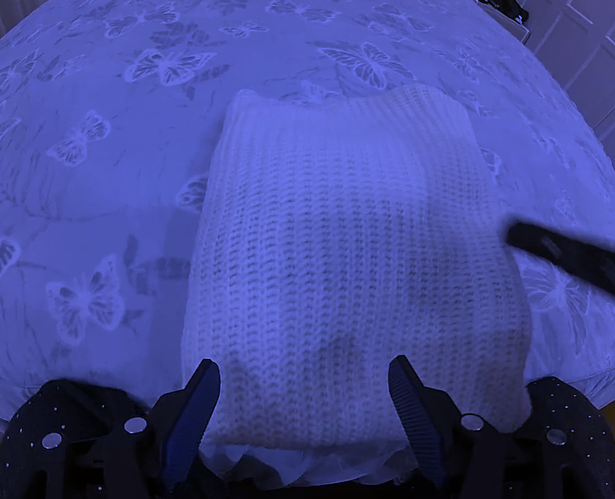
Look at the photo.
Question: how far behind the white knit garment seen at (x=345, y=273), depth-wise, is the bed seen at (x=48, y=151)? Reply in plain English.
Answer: My estimate is 79 millimeters.

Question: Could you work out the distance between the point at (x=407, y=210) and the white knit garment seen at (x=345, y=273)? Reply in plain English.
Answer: Around 53 millimeters, point to point.

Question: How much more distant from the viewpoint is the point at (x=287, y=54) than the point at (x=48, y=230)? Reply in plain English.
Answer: The gap is 157 millimeters.

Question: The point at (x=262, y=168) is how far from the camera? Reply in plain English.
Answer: The depth is 175 millimeters.

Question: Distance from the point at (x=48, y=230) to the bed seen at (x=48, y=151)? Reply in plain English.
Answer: The distance is about 107 millimeters.

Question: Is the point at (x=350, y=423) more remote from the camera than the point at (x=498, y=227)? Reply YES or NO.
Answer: NO

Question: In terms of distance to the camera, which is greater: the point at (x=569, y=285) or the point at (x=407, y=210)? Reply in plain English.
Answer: It would be the point at (x=569, y=285).

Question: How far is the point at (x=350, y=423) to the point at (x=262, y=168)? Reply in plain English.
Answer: Approximately 144 millimeters.

